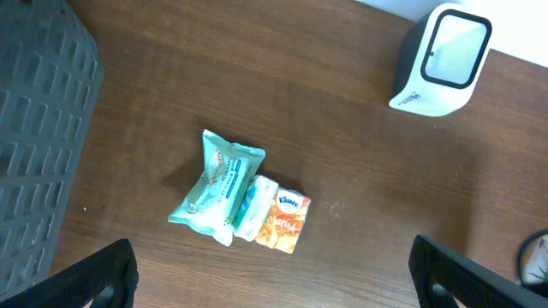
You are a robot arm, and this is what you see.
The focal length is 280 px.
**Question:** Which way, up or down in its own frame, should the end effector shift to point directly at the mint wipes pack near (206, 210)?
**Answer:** It's down in the gripper's frame.

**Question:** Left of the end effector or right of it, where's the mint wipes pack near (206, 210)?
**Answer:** For the mint wipes pack near (206, 210), it's left.

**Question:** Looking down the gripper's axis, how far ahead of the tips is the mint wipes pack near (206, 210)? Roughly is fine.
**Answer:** It's 19 centimeters.

